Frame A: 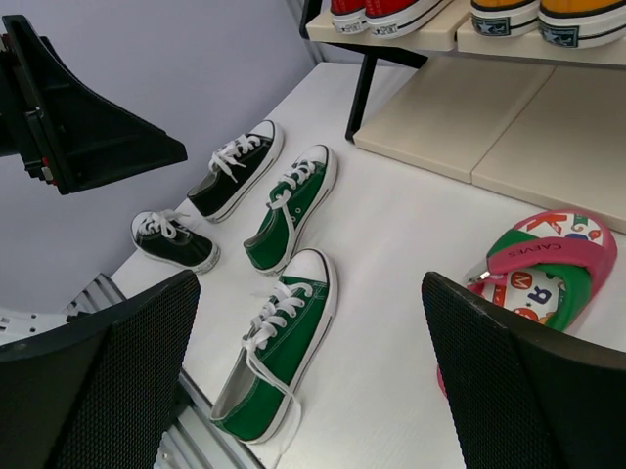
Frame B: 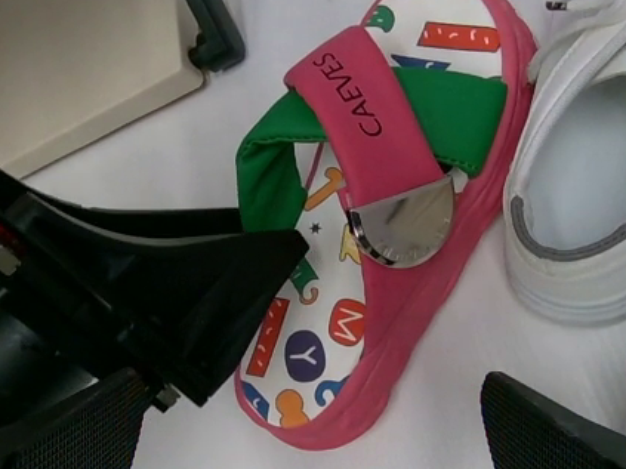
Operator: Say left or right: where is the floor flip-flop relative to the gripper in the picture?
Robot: right
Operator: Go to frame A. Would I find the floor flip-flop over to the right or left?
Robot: right
